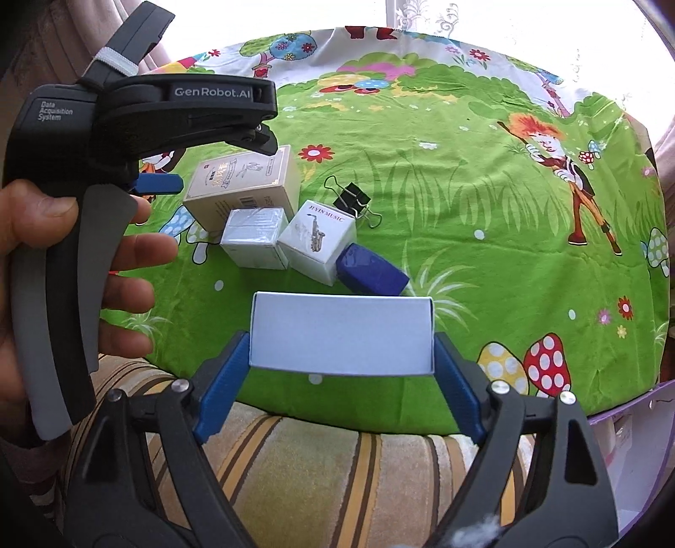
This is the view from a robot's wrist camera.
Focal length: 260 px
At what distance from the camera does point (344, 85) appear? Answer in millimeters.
355 mm
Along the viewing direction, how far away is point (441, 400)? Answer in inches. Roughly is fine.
6 in
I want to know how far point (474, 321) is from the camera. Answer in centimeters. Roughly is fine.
17 cm
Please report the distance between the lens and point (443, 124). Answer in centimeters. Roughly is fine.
28 cm
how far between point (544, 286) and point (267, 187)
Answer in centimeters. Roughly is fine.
24 cm
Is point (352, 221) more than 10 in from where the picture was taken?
no
